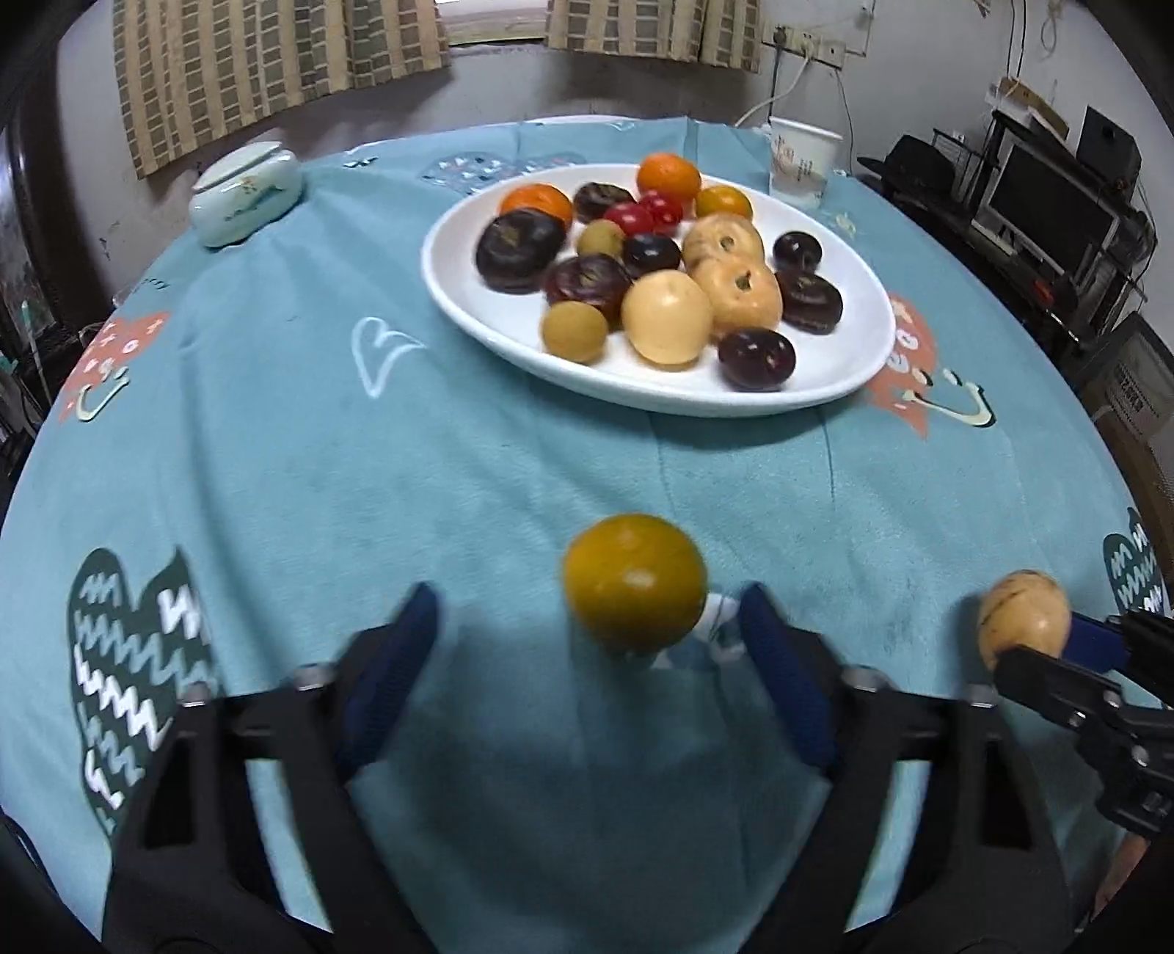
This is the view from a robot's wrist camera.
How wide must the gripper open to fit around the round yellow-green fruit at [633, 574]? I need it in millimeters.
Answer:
36 millimeters
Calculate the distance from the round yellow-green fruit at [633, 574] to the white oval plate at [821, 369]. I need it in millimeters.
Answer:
149 millimeters
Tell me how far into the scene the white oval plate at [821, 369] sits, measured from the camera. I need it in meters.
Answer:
0.192 meters
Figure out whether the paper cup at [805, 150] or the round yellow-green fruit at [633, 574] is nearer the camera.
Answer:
The round yellow-green fruit
